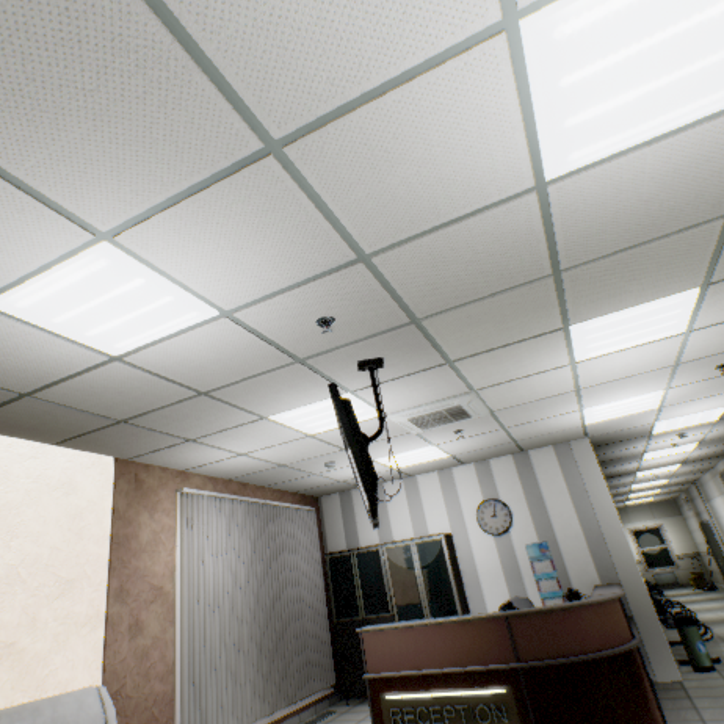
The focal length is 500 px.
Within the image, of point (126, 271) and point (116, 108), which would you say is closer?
point (116, 108)

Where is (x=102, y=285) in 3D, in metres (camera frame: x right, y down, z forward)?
(-1.49, -0.44, 2.71)

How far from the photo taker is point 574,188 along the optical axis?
8.85 ft

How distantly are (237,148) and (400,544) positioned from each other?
792cm

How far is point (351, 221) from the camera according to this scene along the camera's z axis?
260 cm

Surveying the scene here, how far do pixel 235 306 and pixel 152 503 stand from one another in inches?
159

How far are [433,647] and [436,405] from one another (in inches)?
98.0

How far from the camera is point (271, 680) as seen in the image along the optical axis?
23.5 feet

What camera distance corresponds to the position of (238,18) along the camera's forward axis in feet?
5.06

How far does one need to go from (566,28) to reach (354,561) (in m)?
8.58

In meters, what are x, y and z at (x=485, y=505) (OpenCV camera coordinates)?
(2.03, 2.39, 8.95)

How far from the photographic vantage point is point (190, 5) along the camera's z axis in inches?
58.1

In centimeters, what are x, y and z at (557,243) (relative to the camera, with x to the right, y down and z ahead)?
(118, -74, 316)

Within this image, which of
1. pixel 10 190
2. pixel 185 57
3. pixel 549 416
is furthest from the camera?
pixel 549 416

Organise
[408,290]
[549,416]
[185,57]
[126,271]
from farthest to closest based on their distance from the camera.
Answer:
1. [549,416]
2. [408,290]
3. [126,271]
4. [185,57]

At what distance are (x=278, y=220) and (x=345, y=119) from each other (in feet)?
2.17

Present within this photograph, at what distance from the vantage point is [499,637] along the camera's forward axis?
5.34 m

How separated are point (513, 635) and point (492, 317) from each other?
333cm

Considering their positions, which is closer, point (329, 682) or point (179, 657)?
point (179, 657)

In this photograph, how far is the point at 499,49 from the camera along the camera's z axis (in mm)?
1851

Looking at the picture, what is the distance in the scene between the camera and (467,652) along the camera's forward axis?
5400 mm

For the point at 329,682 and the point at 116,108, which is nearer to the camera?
the point at 116,108

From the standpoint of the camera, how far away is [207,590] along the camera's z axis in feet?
21.0
